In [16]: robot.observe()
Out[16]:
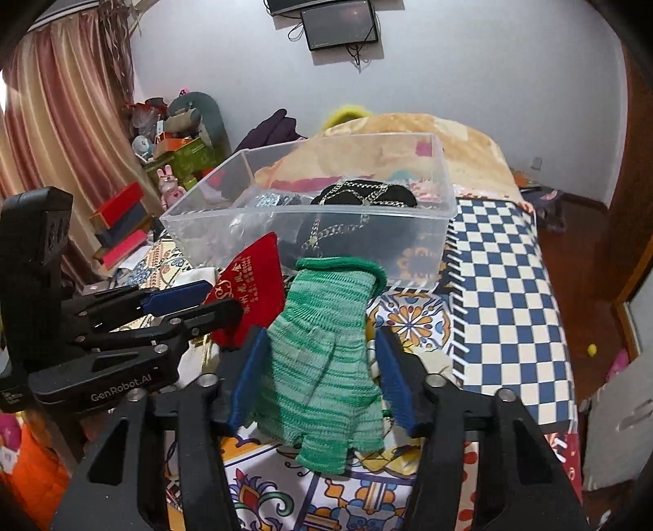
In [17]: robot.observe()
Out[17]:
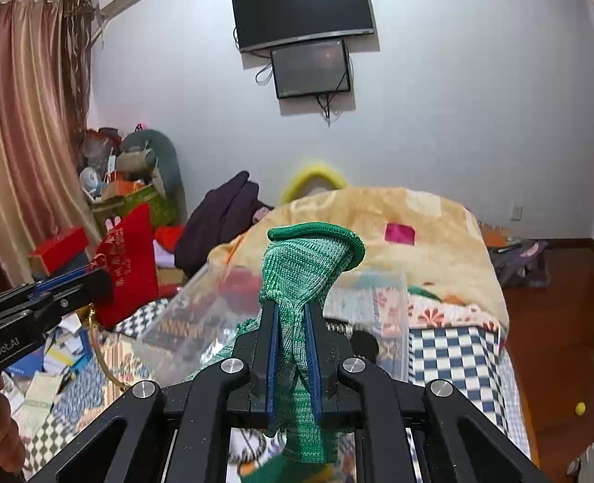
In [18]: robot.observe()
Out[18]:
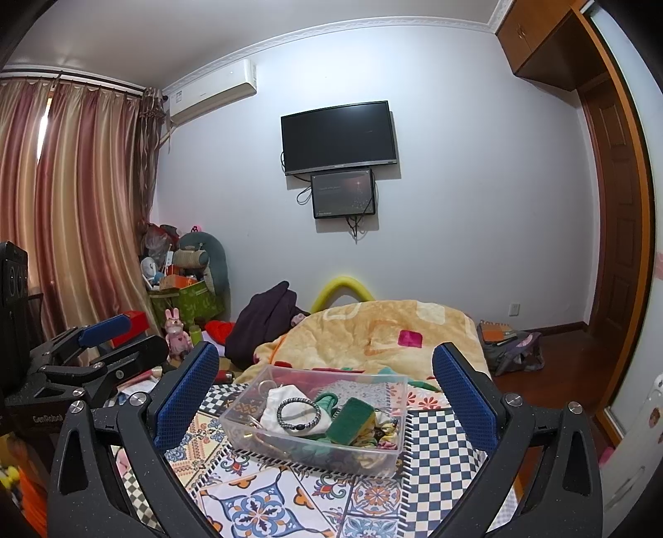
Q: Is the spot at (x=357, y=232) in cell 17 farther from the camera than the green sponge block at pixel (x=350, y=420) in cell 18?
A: Yes.
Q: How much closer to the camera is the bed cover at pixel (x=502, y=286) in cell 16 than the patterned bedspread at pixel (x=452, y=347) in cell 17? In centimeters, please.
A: 10.9 cm.
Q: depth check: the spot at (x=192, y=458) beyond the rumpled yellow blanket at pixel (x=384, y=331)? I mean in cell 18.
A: No.
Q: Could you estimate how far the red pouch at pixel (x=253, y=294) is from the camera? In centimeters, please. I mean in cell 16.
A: Approx. 16.1 cm.
